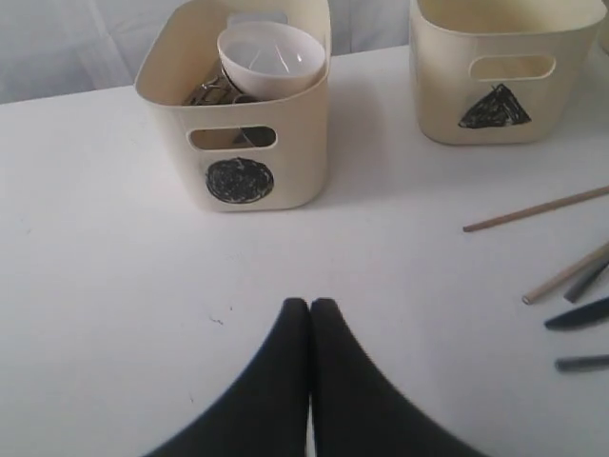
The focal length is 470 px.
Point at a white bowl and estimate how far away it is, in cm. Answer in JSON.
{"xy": [273, 61], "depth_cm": 50.6}
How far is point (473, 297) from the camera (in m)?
0.404
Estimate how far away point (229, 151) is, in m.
0.428
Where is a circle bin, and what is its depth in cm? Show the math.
Location: (229, 175)
Opposite edges: (147, 105), (327, 105)
Apparent size = 327 - 147 = 180 px
Real size ≈ 15.8 cm
Depth = focal length · real size / apparent size = 470 · 15.8 / 180 = 41.3 cm
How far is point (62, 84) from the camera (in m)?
0.763
